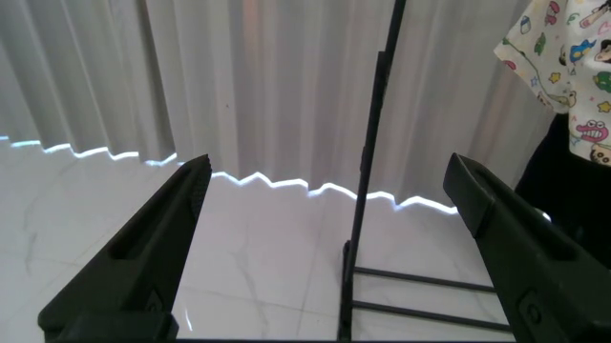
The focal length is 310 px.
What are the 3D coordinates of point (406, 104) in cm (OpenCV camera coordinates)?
(42.4, -28.3, 125.7)

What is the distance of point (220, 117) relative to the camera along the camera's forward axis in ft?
4.624

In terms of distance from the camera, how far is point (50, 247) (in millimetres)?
1081

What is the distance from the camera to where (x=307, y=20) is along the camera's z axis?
116.6 cm

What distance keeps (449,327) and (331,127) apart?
2.846ft

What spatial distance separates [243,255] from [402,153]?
0.792 m

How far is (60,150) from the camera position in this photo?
159.4 centimetres

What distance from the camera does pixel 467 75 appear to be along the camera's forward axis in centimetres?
115.8

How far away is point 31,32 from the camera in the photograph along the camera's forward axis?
4.382 ft

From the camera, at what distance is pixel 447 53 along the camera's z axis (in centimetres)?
113.6

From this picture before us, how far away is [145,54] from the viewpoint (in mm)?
1331

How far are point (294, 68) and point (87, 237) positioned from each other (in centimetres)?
101.9

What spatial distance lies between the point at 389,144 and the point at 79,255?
126.1 cm

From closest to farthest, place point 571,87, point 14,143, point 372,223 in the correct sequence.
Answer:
1. point 571,87
2. point 372,223
3. point 14,143

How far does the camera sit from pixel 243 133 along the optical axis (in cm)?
143.8

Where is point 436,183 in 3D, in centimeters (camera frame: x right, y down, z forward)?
(60.7, 4.5, 139.0)

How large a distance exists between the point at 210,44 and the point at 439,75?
0.924 m

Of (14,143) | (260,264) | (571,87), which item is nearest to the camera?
(571,87)

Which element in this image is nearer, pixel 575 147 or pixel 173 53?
pixel 575 147

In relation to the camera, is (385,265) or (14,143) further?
(14,143)

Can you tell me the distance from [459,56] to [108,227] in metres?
1.475

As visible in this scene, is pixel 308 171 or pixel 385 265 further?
pixel 308 171

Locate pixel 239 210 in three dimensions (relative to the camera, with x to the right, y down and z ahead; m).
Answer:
(-0.264, 0.153, 1.297)
